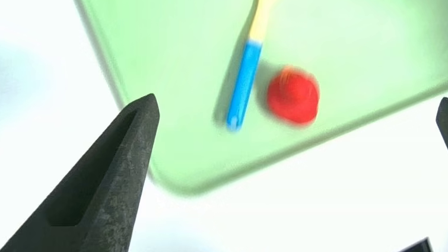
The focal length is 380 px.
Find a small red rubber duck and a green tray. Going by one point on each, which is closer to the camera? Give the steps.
Small red rubber duck: at (294, 89), depth ≈ 31.6 cm
Green tray: at (386, 24), depth ≈ 37.6 cm
Depths: 31.6 < 37.6
Closer to the camera: small red rubber duck
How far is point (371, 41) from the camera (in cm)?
37.3
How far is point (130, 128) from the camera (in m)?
0.10
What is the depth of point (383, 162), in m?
0.39
